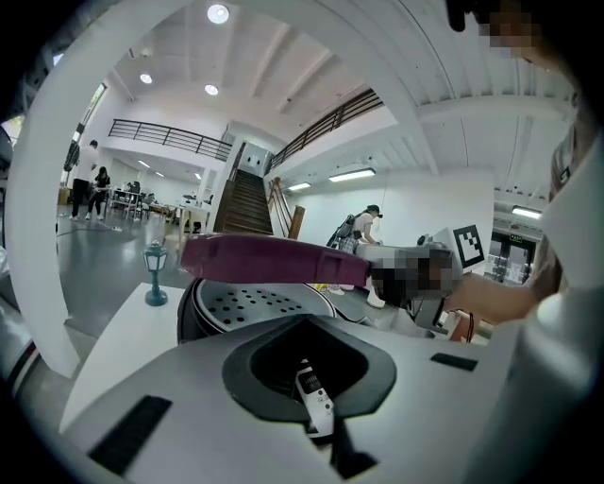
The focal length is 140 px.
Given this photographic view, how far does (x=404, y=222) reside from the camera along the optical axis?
2.25 m

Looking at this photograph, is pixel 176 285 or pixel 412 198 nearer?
pixel 176 285

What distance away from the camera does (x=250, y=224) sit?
3.30 meters

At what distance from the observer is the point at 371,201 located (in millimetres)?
2867

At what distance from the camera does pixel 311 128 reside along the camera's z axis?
3236mm

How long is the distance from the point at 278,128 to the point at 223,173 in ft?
18.57

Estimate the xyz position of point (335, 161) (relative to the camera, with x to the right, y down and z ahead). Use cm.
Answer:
(77.5, -189.5, 290.3)

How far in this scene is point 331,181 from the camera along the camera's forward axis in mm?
3956

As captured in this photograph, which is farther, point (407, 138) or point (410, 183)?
point (410, 183)

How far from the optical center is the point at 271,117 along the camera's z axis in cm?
520.7

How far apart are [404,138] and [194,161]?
6.54 m

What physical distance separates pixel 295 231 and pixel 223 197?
4.757ft

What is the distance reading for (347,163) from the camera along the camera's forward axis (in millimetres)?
2844

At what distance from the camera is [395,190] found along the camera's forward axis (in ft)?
7.95

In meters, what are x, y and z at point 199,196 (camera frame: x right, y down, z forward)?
(-3.916, -1.893, 4.680)

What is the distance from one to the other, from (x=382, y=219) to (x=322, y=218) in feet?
5.89

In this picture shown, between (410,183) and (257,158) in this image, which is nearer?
(410,183)

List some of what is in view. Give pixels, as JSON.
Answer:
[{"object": "perforated inner plate", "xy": [247, 303]}, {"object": "lid", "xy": [275, 260]}]
